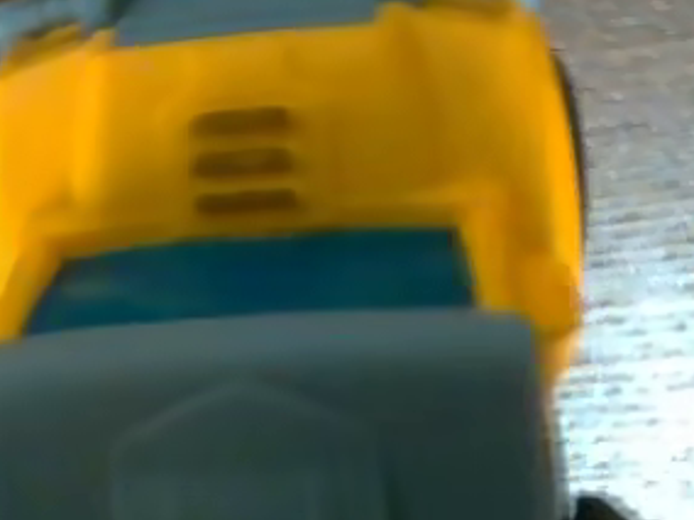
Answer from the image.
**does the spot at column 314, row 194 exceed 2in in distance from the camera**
Yep

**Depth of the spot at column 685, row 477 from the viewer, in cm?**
It's 13.2cm away.

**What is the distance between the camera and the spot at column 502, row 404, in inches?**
The camera is 2.5in from the spot at column 502, row 404.

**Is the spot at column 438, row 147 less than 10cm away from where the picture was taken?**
Yep

